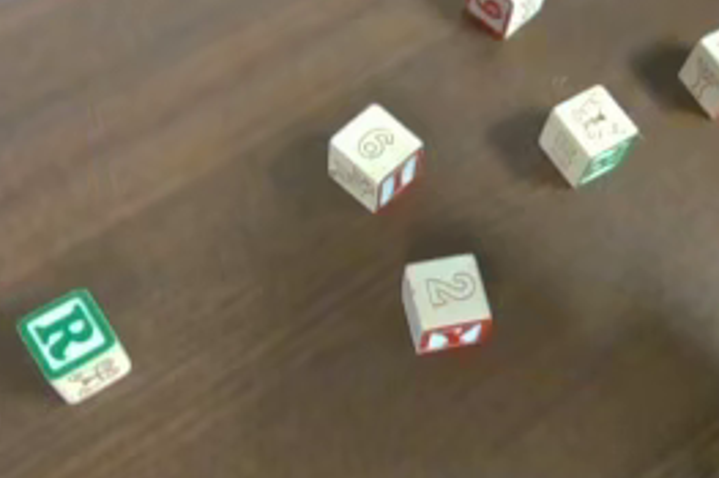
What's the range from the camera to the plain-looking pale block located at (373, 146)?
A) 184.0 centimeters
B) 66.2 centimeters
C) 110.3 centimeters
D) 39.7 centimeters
D
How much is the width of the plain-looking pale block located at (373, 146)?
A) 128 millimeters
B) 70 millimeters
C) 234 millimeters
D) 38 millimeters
D
